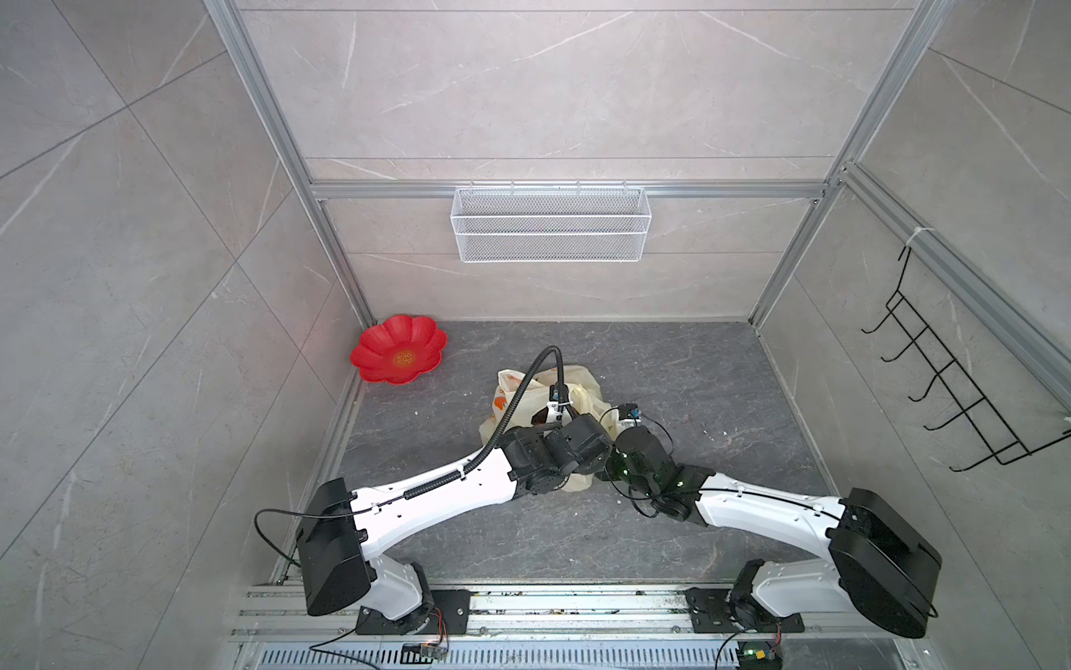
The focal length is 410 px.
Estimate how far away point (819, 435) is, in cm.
102.1
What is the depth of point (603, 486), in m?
0.910
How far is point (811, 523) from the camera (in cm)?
47.0
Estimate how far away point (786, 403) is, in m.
1.097
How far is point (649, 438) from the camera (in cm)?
64.7
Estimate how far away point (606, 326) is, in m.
1.221
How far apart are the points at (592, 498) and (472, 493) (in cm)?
48.6
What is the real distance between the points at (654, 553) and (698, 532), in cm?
10.5
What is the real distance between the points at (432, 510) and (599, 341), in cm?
81.6
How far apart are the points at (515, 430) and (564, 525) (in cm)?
41.7
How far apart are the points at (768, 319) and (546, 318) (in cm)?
67.5
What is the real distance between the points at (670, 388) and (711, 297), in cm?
32.9
